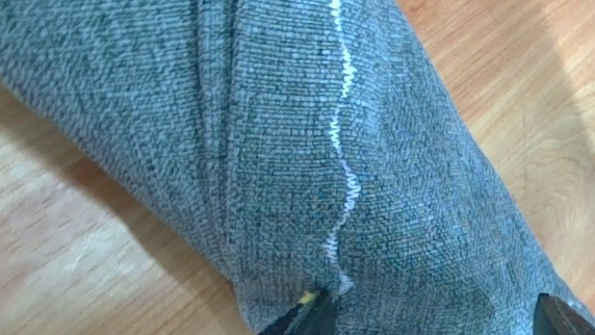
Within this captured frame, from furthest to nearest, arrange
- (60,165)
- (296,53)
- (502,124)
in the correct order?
(502,124) > (60,165) > (296,53)

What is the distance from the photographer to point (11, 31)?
124 millimetres

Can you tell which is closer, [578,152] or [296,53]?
[296,53]

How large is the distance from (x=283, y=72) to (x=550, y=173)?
0.148 m

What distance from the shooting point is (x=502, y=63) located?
226 millimetres

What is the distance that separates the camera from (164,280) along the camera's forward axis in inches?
6.20

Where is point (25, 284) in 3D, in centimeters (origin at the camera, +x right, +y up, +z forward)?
(-5.2, -2.3, 14.2)

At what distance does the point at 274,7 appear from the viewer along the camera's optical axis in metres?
0.124

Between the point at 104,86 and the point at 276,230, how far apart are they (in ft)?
0.132

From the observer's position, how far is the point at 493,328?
0.152m

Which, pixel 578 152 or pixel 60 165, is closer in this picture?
pixel 60 165

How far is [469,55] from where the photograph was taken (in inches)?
8.53

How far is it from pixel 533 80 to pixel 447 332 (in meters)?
0.121

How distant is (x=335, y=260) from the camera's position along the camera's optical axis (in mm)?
140

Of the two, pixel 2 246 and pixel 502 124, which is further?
pixel 502 124

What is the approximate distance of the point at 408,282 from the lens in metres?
0.144

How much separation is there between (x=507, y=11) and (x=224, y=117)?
13.8cm

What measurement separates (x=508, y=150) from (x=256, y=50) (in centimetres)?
12.8

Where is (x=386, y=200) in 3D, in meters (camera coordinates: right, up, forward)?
(0.018, -0.007, 0.136)

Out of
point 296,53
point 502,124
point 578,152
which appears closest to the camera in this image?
point 296,53

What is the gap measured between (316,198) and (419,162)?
0.94 inches

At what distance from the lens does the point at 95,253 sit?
0.150 metres

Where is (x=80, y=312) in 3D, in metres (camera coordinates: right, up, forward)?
(-0.043, -0.030, 0.147)
